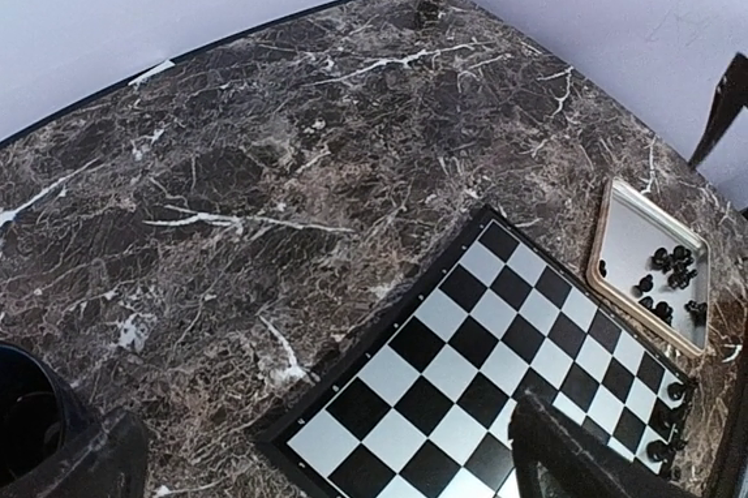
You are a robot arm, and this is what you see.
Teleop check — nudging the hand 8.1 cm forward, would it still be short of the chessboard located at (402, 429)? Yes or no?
Yes
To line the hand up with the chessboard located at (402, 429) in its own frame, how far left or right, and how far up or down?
Right 4.9 cm, then down 15.4 cm
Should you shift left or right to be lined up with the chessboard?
right
